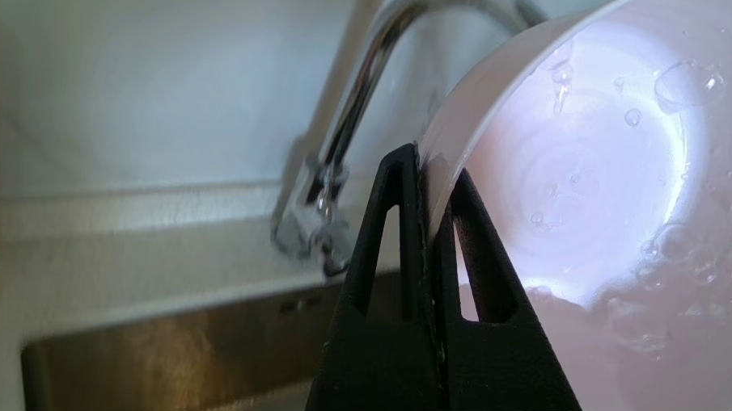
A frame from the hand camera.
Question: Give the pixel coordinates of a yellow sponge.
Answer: I can't spot any yellow sponge.

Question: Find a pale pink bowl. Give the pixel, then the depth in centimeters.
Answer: <656, 214>, 18.2cm

